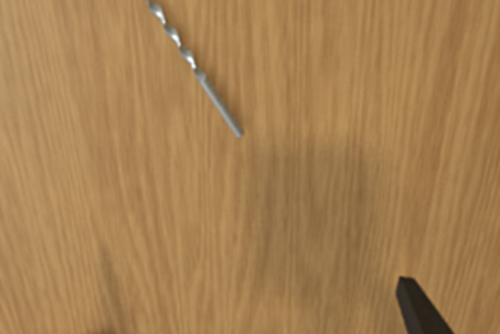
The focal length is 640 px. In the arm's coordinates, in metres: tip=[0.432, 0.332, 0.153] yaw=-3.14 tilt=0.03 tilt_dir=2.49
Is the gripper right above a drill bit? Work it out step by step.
Drill bit: at (197, 69)
Going straight down, the gripper lands at: (186, 76)
Error right in the image ≈ 0.003 m
Error up in the image ≈ 0.004 m
Image right, in the arm's axes = (cos(yaw), sin(yaw)) = (cos(-3.14), sin(-3.14)) = (-1.000, -0.002)
Image up, in the arm's axes = (-sin(yaw), cos(yaw)) = (0.002, -1.000)
Move = error right · image right + error up · image up = 0.003 · (-1.000, -0.002) + 0.004 · (0.002, -1.000) = (-0.003, -0.004) m
Target = tip + move = (0.432, 0.332) + (-0.003, -0.004) = (0.429, 0.328) m
Length of the move = √((-0.003)² + (-0.004)²) = 0.005 m
Lined up (within 0.02 m)? 0.005 < 0.02, so yes
